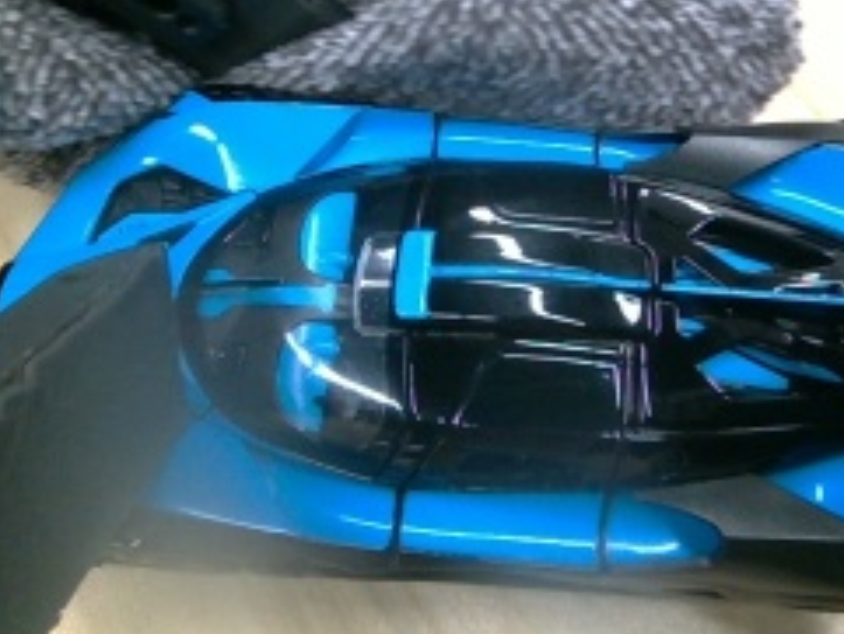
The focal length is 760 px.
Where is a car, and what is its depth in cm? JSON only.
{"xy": [555, 341], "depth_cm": 8.9}
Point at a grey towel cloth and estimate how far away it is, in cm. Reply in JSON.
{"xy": [558, 1], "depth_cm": 10.8}
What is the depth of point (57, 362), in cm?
6.3
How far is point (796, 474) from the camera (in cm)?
8.8
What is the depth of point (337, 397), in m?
0.092
